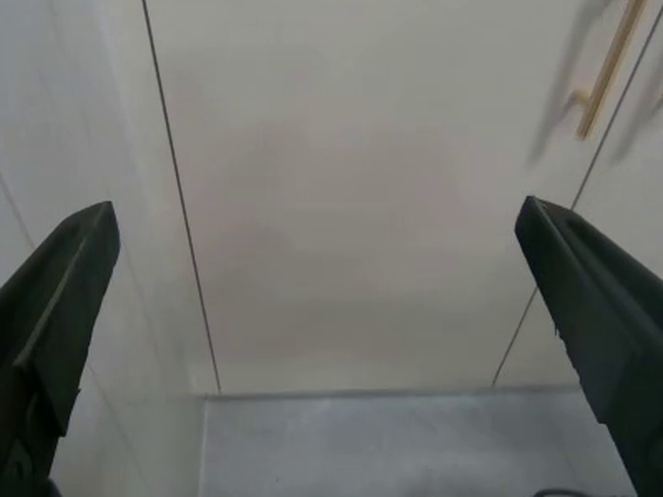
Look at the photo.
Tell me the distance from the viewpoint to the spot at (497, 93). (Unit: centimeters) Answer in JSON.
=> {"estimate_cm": 44.6}
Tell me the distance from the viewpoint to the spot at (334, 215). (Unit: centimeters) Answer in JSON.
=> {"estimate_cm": 54.0}
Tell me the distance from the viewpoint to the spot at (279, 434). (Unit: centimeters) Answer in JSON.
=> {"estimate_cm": 86.6}
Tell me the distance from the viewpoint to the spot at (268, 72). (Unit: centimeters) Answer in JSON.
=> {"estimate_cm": 41.4}
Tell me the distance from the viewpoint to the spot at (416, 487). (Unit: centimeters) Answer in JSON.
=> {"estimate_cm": 83.1}
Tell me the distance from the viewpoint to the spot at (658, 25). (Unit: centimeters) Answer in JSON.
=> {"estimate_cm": 41.4}
